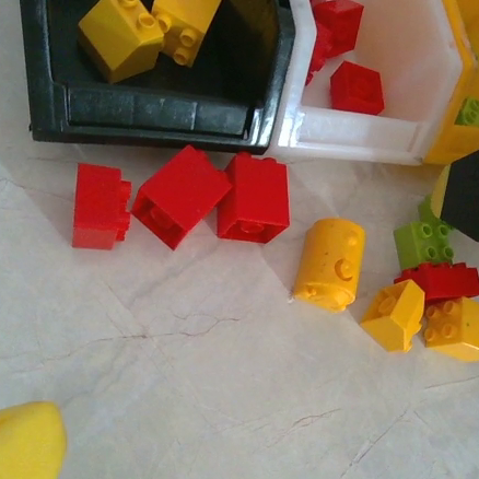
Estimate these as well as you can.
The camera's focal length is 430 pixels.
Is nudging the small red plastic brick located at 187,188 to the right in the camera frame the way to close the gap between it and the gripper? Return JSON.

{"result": "yes"}

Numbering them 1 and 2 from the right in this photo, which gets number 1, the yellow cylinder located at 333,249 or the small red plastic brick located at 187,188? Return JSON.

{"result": "the yellow cylinder"}

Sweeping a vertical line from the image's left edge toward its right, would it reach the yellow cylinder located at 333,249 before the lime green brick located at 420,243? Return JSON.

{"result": "yes"}

